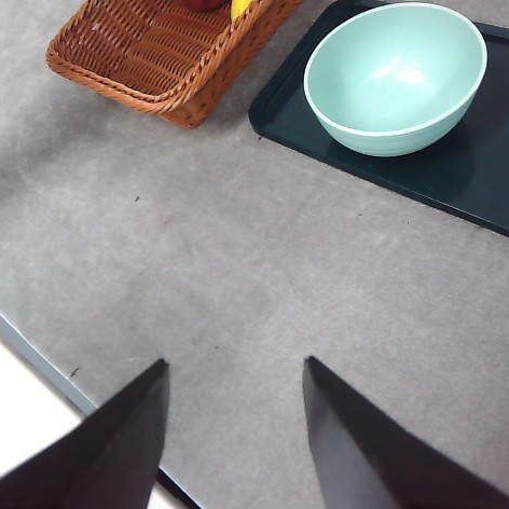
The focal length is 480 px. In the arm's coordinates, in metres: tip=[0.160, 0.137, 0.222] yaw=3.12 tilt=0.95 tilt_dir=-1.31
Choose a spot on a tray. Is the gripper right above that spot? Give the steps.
Tray: at (497, 173)
Going straight down, the gripper lands at: (354, 471)
Offset right in the picture ≈ 0.119 m
Offset up in the picture ≈ 0.185 m
Picture right, in the arm's axes = (cos(yaw), sin(yaw)) = (cos(3.12), sin(3.12)) = (-1.000, 0.022)
Picture up, in the arm's axes = (-sin(yaw), cos(yaw)) = (-0.022, -1.000)
Move = offset right × picture right + offset up × picture up = 0.119 × (-1.000, 0.022) + 0.185 × (-0.022, -1.000) = (-0.123, -0.182) m
Target = tip + move = (0.160, 0.137) + (-0.123, -0.182) = (0.037, -0.045) m
Distance to move = √((-0.123)² + (-0.182)²) = 0.220 m
Lined up (within 0.02 m)? 0.220 ≥ 0.02, so no
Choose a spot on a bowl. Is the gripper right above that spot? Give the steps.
Bowl: at (394, 76)
Going straight down, the gripper lands at: (354, 471)
Offset right in the picture ≈ 0.067 m
Offset up in the picture ≈ 0.285 m
Picture right, in the arm's axes = (cos(yaw), sin(yaw)) = (cos(3.12), sin(3.12)) = (-1.000, 0.022)
Picture up, in the arm's axes = (-sin(yaw), cos(yaw)) = (-0.022, -1.000)
Move = offset right × picture right + offset up × picture up = 0.067 × (-1.000, 0.022) + 0.285 × (-0.022, -1.000) = (-0.073, -0.284) m
Target = tip + move = (0.160, 0.137) + (-0.073, -0.284) = (0.087, -0.147) m
Distance to move = √((-0.073)² + (-0.284)²) = 0.293 m
Lined up (within 0.02 m)? 0.293 ≥ 0.02, so no
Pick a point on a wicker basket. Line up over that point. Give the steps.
Wicker basket: at (164, 58)
Going straight down, the gripper lands at: (354, 471)
Offset right in the picture ≈ -0.142 m
Offset up in the picture ≈ 0.389 m
Picture right, in the arm's axes = (cos(yaw), sin(yaw)) = (cos(3.12), sin(3.12)) = (-1.000, 0.022)
Picture up, in the arm's axes = (-sin(yaw), cos(yaw)) = (-0.022, -1.000)
Move = offset right × picture right + offset up × picture up = -0.142 × (-1.000, 0.022) + 0.389 × (-0.022, -1.000) = (0.133, -0.392) m
Target = tip + move = (0.160, 0.137) + (0.133, -0.392) = (0.293, -0.255) m
Distance to move = √(0.133² + (-0.392)²) = 0.414 m
Lined up already (within 0.02 m)? 0.414 ≥ 0.02, so no
